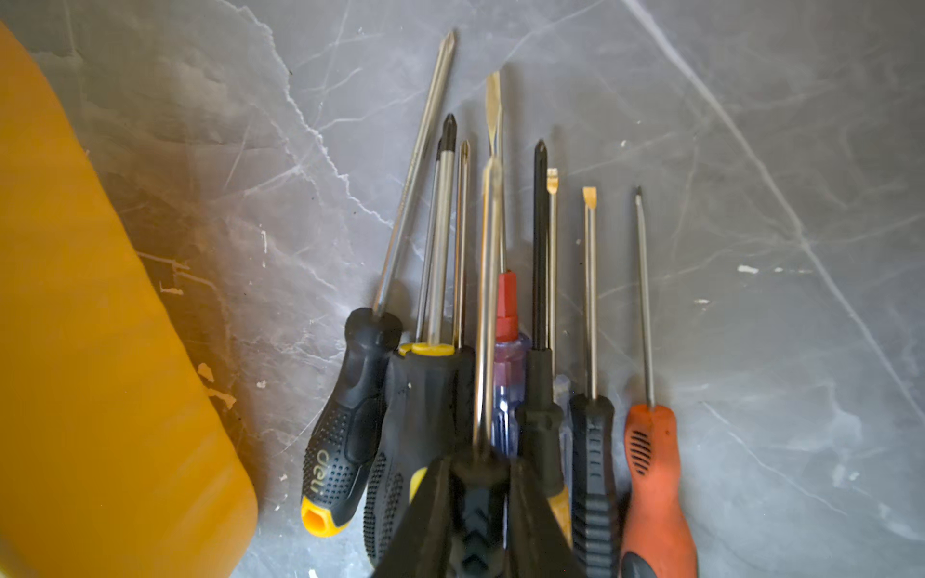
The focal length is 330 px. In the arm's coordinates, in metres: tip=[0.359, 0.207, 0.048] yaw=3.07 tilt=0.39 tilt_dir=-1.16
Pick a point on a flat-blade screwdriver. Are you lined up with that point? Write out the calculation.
Flat-blade screwdriver: pixel (595, 514)
Spot straight below the gripper: (469, 475)
Error right in the image ≈ 0.041 m
Error up in the image ≈ -0.026 m
Image right, in the arm's axes = (cos(yaw), sin(yaw)) = (cos(3.07), sin(3.07)) = (-0.997, 0.072)
Image up, in the arm's axes = (-sin(yaw), cos(yaw)) = (-0.072, -0.997)
Move = error right × image right + error up × image up = 0.041 × (-0.997, 0.072) + (-0.026) × (-0.072, -0.997) = (-0.039, 0.029) m
New position = tip + move = (0.359, 0.207) + (-0.039, 0.029) = (0.320, 0.236) m
Distance to move = √((-0.039)² + 0.029²) = 0.049 m
Lined up (within 0.02 m)? 0.049 ≥ 0.02, so no
